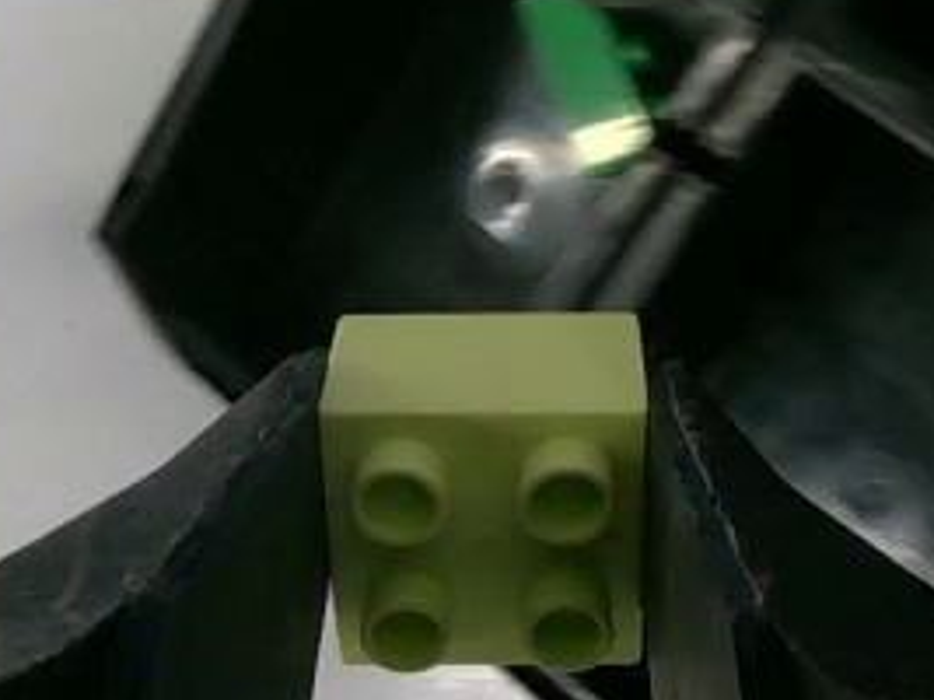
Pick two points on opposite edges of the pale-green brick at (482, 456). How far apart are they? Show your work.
Real size ≈ 3.5 cm
Endpoints: (482, 316), (482, 663)
Size in the image = 663 - 316 = 347 px
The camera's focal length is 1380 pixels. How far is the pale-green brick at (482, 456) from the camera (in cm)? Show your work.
Distance from the camera = focal length × real size / size in the image = 1380 × 3.5 / 347 = 13.9 cm
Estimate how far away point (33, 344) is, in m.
0.459
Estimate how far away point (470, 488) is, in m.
0.133
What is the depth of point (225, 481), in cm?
10.6
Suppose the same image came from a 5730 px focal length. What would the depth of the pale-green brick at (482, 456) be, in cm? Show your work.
Distance from the camera = focal length × real size / size in the image = 5730 × 3.5 / 347 = 57.8 cm
